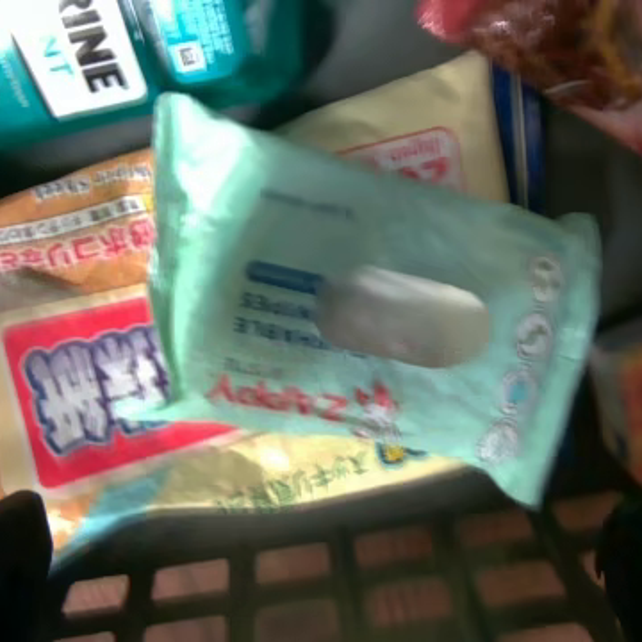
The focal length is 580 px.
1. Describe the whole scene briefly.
Several packaged goods lie together in a dark container with a grid of openings along its side. A light green soft pack rests on top of a colourful bag with Japanese writing, and a teal container is at the upper left. Part of a shiny reddish-brown package shows at the upper right.
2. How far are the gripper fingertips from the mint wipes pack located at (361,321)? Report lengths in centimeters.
Approx. 6.2 centimetres
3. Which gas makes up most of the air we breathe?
Nitrogen
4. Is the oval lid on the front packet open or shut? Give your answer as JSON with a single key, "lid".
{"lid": "shut"}
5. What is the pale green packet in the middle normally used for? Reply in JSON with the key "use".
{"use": "wiping things clean"}
